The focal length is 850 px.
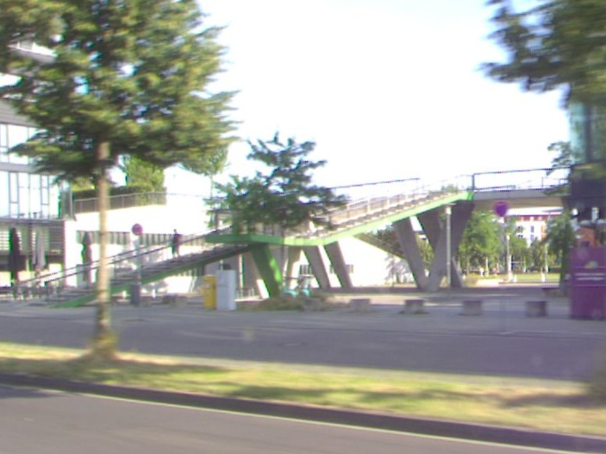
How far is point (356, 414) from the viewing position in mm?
9197

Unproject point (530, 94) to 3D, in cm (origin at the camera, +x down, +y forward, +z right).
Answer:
(-154, 982, 266)

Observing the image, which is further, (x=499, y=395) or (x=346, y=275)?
(x=346, y=275)

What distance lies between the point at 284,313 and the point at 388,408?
22.1 metres

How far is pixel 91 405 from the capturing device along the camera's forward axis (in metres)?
11.3

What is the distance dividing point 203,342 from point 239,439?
527 inches

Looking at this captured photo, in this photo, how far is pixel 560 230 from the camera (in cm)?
4065

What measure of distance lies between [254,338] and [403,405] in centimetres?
1332

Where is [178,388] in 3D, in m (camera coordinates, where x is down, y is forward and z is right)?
(2.01, 11.46, -1.53)

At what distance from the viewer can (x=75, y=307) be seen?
1519 inches

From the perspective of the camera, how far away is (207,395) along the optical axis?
432 inches

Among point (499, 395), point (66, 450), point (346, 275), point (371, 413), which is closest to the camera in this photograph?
point (66, 450)

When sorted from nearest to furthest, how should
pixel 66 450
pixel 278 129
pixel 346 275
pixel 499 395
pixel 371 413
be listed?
pixel 66 450
pixel 371 413
pixel 499 395
pixel 278 129
pixel 346 275

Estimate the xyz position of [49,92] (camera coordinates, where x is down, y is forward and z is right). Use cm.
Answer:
(-225, 1664, -429)

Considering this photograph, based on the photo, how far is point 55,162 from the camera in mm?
16821

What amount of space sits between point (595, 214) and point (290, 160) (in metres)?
15.1

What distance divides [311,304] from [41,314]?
10.4 meters

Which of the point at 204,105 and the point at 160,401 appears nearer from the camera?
the point at 160,401

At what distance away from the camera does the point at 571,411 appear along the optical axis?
26.7ft

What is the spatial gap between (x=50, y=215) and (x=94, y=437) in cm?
5584

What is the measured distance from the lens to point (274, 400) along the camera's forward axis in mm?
10255

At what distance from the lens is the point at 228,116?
16612 millimetres

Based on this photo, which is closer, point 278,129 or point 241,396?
point 241,396
